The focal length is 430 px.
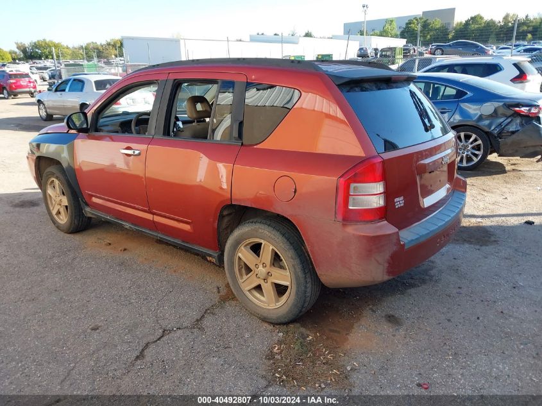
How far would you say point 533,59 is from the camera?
1992 cm

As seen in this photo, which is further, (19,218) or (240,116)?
(19,218)

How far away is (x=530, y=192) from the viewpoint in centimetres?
631

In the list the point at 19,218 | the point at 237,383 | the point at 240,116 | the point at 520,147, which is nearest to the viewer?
the point at 237,383

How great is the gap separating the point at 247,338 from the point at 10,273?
2.57 meters

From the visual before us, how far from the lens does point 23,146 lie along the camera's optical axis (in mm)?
10812

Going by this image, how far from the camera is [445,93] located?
7.60 m

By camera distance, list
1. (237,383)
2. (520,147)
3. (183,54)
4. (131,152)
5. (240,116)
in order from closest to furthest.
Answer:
(237,383), (240,116), (131,152), (520,147), (183,54)

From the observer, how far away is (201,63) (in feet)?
11.9

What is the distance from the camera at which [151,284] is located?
3855mm

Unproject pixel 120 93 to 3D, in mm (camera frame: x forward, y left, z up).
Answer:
(4160, 1464, 1065)

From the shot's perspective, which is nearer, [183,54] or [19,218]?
[19,218]

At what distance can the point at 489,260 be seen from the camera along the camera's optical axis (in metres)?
4.23

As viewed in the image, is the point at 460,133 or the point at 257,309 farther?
the point at 460,133

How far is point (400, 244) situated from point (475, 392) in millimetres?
952

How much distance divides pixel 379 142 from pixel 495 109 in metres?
5.24

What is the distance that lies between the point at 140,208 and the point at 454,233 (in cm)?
273

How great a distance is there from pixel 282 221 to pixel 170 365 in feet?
3.96

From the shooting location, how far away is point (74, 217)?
483 centimetres

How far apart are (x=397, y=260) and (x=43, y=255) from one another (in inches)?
144

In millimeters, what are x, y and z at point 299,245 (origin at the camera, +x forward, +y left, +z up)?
(2926, -193, -293)

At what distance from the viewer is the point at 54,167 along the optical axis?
4836 mm

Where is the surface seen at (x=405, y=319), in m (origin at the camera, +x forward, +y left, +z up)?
(3.27, -1.02, -0.89)
